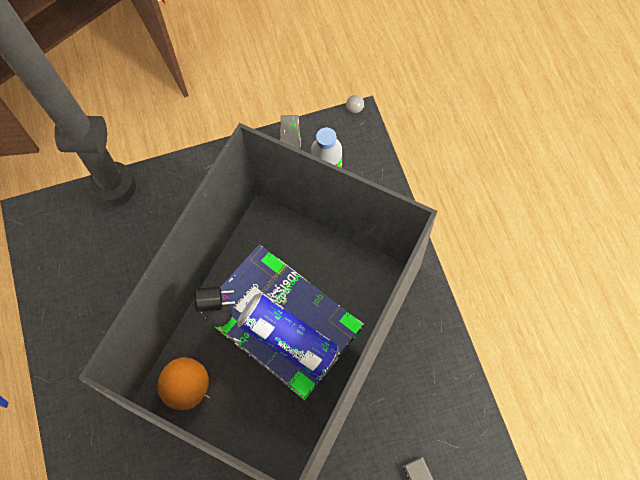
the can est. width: 5.1 centimetres.
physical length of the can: 13.8 centimetres.
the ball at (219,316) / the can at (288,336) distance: 10.9 centimetres.
